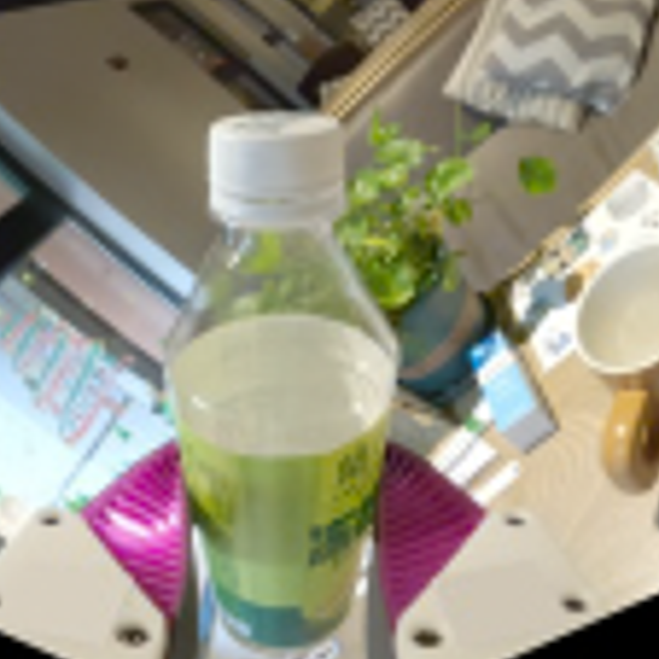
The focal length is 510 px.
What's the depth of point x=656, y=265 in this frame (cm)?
26 cm

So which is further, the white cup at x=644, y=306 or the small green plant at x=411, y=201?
the small green plant

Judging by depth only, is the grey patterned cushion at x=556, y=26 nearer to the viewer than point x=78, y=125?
yes

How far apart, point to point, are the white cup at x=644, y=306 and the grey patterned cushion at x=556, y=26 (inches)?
40 in

